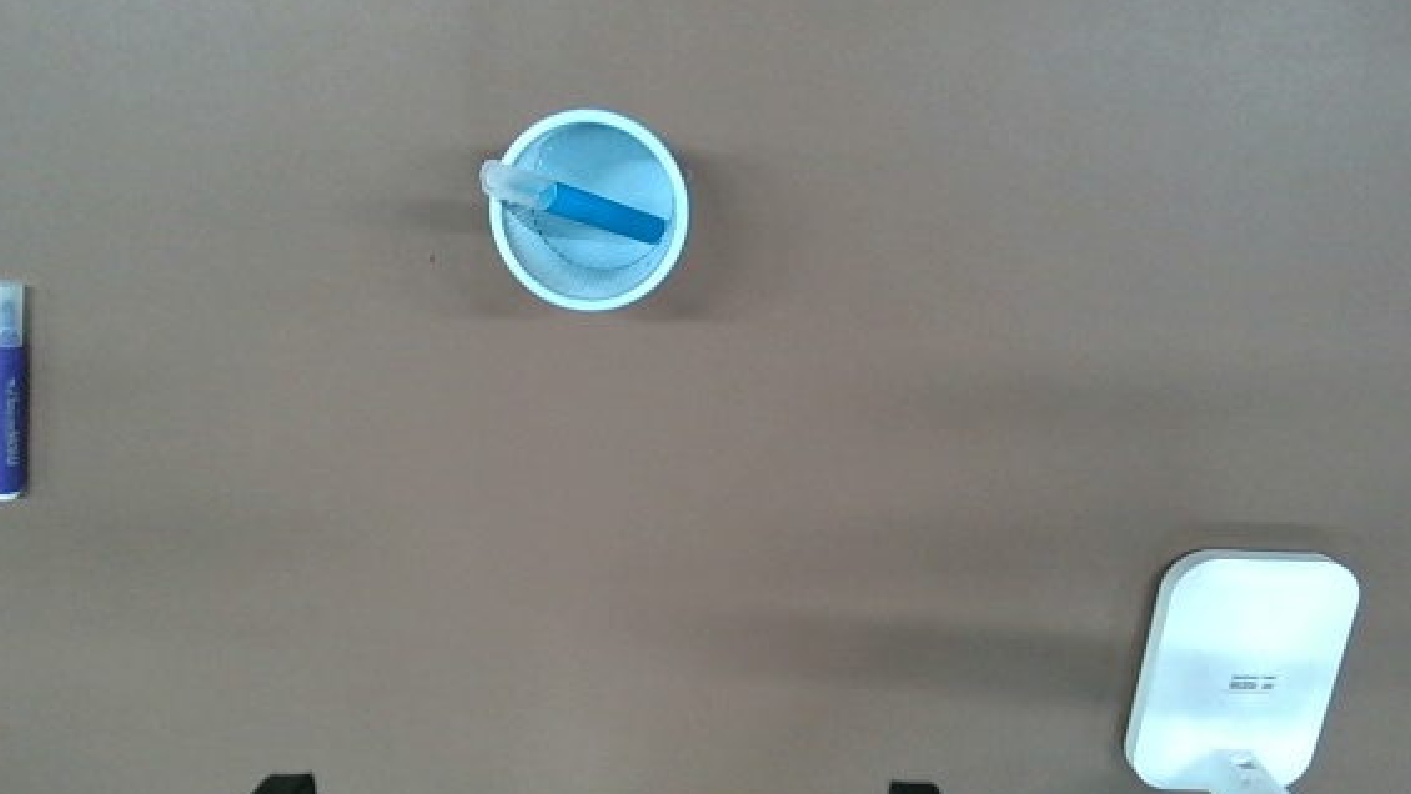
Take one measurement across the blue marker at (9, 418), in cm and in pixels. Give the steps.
Physical span ≈ 13.0 cm
Opposite edges: (9, 283), (9, 500)
Span in pixels = 500 − 283 = 217 px
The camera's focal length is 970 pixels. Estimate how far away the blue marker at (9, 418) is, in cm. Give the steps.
Depth = focal length × physical span ÷ span in pixels = 970 × 13.0 ÷ 217 = 58.1 cm
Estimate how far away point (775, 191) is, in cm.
52.9
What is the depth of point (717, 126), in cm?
51.8
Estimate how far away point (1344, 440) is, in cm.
57.5
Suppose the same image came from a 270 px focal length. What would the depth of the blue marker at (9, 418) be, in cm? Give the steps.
Depth = focal length × physical span ÷ span in pixels = 270 × 13.0 ÷ 217 = 16.2 cm
